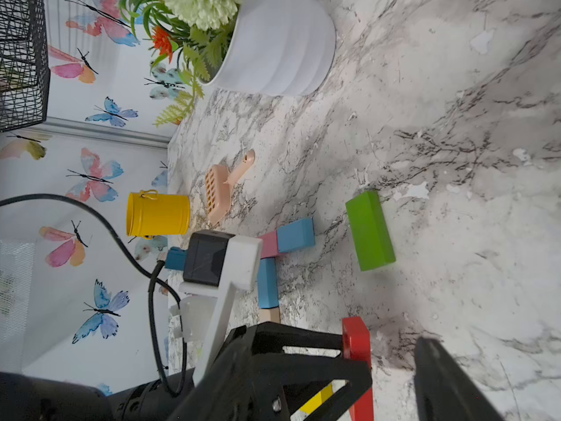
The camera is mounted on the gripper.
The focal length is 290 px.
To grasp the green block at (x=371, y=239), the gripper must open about 0.031m.
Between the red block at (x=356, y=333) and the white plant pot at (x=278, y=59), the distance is 0.227m.
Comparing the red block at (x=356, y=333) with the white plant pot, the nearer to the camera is the red block.
